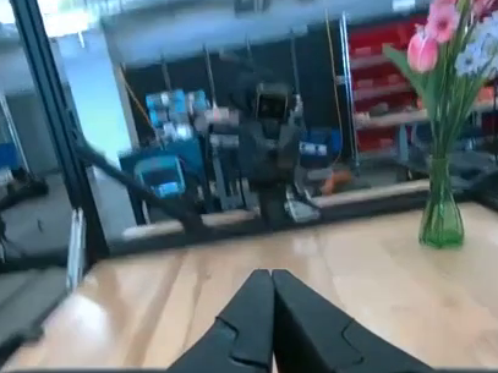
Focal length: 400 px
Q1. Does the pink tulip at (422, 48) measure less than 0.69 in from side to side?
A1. No.

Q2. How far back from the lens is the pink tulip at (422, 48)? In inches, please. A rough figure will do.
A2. 18 in.

